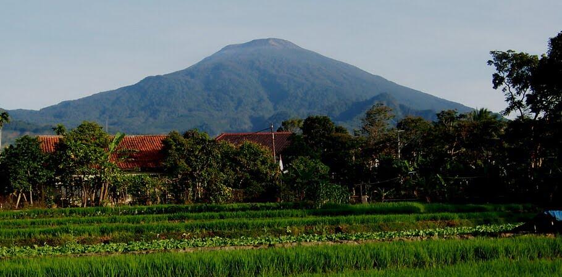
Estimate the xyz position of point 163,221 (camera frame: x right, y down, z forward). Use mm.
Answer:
(-3520, 2476, 17594)

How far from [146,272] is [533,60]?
69.3 feet

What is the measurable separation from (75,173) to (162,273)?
15787mm

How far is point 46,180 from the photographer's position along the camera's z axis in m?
22.7

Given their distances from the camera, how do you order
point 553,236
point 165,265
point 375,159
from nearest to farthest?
point 165,265
point 553,236
point 375,159

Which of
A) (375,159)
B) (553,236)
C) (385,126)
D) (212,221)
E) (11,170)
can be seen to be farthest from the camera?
(385,126)

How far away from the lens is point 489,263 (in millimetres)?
8492

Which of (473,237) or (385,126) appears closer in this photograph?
(473,237)

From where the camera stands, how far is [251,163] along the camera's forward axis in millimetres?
24625

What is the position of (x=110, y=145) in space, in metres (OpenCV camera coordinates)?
(-6.84, 0.30, 23.55)

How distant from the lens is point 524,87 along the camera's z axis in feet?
79.0

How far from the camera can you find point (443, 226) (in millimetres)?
15570

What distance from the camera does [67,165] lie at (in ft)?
73.5

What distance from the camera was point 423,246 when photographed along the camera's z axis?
9477 mm

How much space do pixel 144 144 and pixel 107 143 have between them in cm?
641

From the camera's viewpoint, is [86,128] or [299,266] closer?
[299,266]

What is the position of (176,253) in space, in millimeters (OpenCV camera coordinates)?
(-1627, 1785, 9141)

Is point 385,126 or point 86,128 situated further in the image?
point 385,126

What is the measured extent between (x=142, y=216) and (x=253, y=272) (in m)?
10.4

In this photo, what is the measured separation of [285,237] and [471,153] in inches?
740

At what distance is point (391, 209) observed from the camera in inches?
742

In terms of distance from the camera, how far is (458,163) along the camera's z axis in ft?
78.4

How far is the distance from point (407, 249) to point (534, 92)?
606 inches
